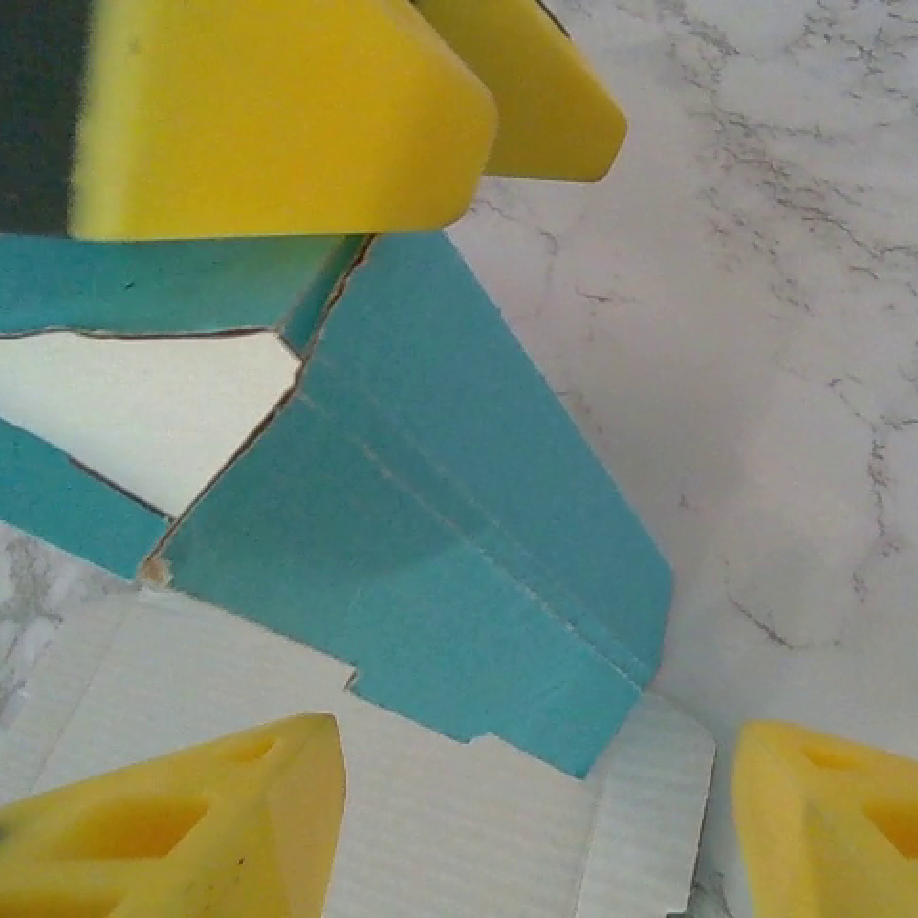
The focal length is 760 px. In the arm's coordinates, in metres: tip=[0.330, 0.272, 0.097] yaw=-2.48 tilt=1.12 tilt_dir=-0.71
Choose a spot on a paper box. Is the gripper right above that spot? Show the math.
Paper box: at (306, 435)
Spot straight below the gripper: (692, 865)
Error right in the picture ≈ -0.013 m
Error up in the picture ≈ 0.026 m
Picture right, in the arm's axes = (cos(yaw), sin(yaw)) = (cos(-2.48), sin(-2.48)) = (-0.789, -0.614)
Picture up, in the arm's axes = (-sin(yaw), cos(yaw)) = (0.614, -0.789)
Move = error right · picture right + error up · picture up = -0.013 · (-0.789, -0.614) + 0.026 · (0.614, -0.789) = (0.026, -0.013) m
Goal = tip + move = (0.330, 0.272) + (0.026, -0.013) = (0.356, 0.259) m
Length of the move = √(0.026² + (-0.013)²) = 0.029 m
Lined up (within 0.02 m)? 0.029 ≥ 0.02, so no
